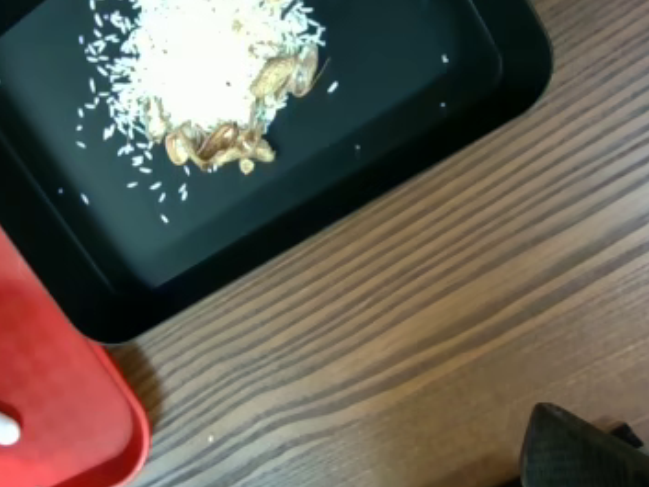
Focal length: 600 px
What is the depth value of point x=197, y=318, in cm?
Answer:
35.0 centimetres.
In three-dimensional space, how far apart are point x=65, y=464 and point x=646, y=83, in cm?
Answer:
40.2 centimetres.
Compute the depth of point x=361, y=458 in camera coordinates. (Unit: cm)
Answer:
38.0 centimetres.
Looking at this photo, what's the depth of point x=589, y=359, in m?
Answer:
0.359 metres.
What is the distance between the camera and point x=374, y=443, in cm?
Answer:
37.6 centimetres.
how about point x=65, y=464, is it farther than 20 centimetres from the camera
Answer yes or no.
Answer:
Yes.
